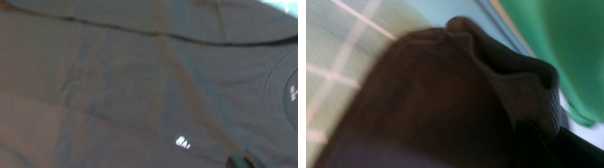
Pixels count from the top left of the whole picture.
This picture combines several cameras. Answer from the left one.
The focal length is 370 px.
Q: How much distance separates the camera from the point at column 191, row 100? Tell me briefly.
A: About 46.3 centimeters.
Q: Compared with the point at column 287, row 146, is the shirt at column 75, row 75 closer to the camera? True or false?
A: false
Q: What is the depth separation between the point at column 182, row 117 and the point at column 59, row 46, the farther of the two? Tell me briefly.
A: I'd say 7.4 centimeters.
Q: Depth of the point at column 255, row 97 from the viewer? Tell me briefly.
A: Close to 45.9 centimeters.
Q: how far is the point at column 128, row 83 from the shirt at column 75, row 75 in real life
Tell me briefly.
A: They're about 7.5 centimeters apart.
Q: The point at column 255, row 97 is how far from the point at column 59, row 46? Tell me briefly.
A: Straight line: 27.5 centimeters.
